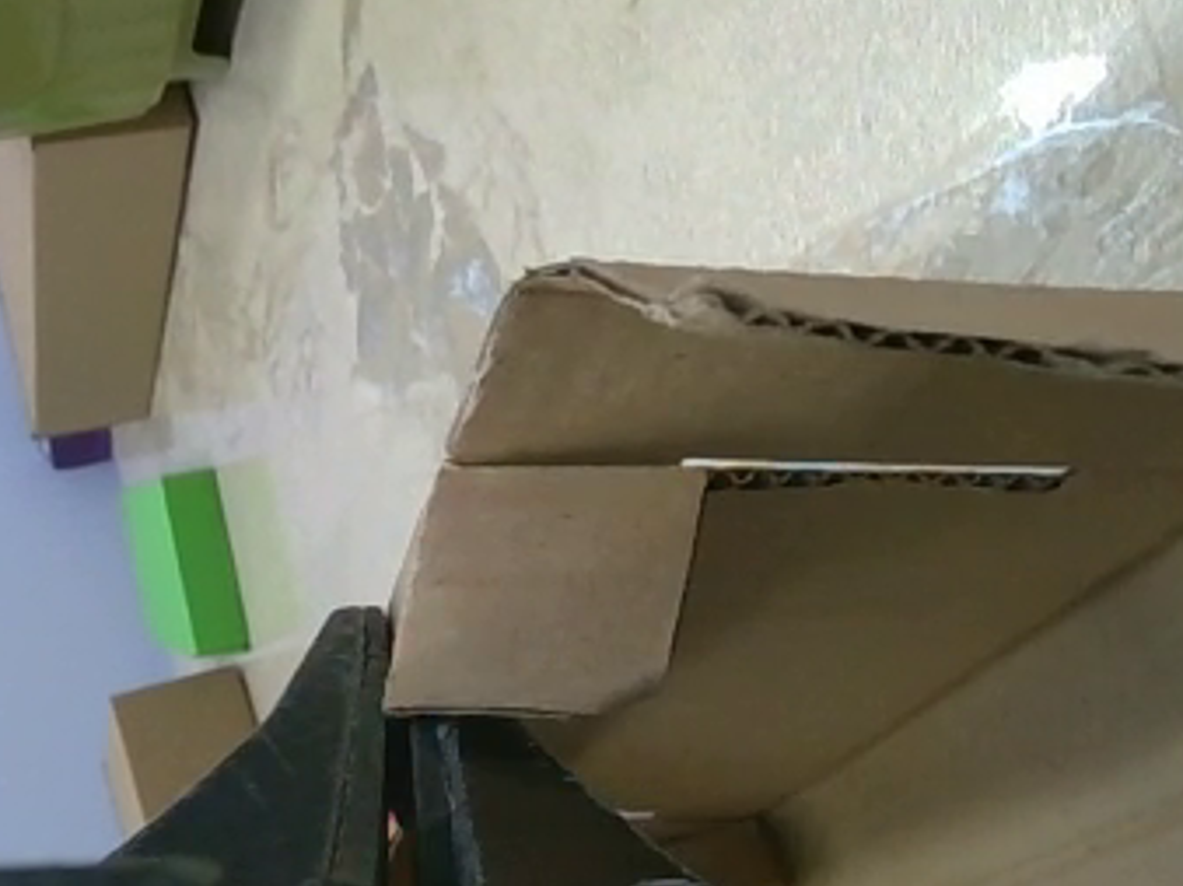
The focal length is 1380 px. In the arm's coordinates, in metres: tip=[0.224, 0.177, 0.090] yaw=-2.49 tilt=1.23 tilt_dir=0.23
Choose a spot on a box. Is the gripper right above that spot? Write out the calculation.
Box: pixel (1037, 597)
Spot straight below the gripper: (1003, 513)
Gap right in the image: about 0.019 m
Gap up in the image: about 0.002 m
Image right, in the arm's axes = (cos(yaw), sin(yaw)) = (cos(-2.49), sin(-2.49)) = (-0.795, -0.606)
Image up, in the arm's axes = (-sin(yaw), cos(yaw)) = (0.606, -0.795)
Move = gap right * image right + gap up * image up = 0.019 * (-0.795, -0.606) + 0.002 * (0.606, -0.795) = (-0.014, -0.013) m
Target = tip + move = (0.224, 0.177) + (-0.014, -0.013) = (0.210, 0.164) m
Distance to move = sqrt((-0.014)^2 + (-0.013)^2) = 0.019 m
Lined up (within 0.02 m)? 0.019 < 0.02, so yes
